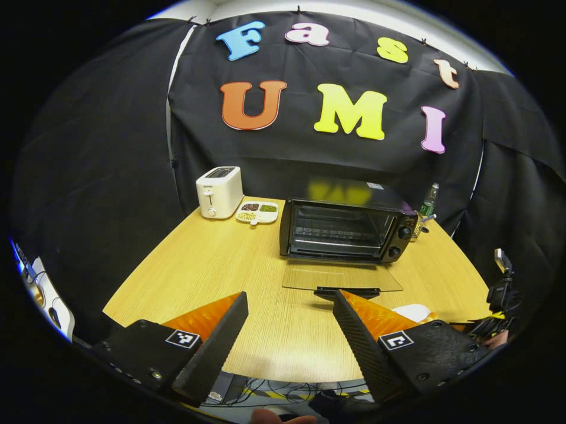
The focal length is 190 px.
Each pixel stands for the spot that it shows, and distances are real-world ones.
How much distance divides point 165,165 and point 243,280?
76.3cm

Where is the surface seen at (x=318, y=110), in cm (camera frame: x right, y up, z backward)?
(16.2, 57.0, -79.1)

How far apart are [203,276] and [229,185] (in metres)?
0.385

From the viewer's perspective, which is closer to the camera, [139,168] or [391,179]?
[139,168]

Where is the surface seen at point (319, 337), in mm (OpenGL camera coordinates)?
(66, -282, -288)

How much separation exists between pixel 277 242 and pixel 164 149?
75.8 centimetres

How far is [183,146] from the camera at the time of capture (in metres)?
0.865

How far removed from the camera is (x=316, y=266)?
1.617 feet

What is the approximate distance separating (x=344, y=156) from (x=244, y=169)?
50.9 cm

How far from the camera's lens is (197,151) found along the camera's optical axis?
2.894 ft

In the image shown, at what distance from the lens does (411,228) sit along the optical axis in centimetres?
39.8

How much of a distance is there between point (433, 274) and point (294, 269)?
0.439m

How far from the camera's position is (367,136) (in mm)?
816

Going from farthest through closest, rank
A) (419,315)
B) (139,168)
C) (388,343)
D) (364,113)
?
1. (364,113)
2. (139,168)
3. (419,315)
4. (388,343)

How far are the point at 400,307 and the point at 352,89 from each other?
3.435 feet

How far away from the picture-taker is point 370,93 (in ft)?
2.305

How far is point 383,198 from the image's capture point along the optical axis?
46.7 centimetres

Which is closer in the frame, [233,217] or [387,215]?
[387,215]

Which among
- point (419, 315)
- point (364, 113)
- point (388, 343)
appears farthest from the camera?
point (364, 113)

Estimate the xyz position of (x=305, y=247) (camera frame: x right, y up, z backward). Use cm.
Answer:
(6.1, -11.0, -50.1)

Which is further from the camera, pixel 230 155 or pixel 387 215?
pixel 230 155

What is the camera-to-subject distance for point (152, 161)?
70.1 centimetres

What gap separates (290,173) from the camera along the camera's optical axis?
930 mm
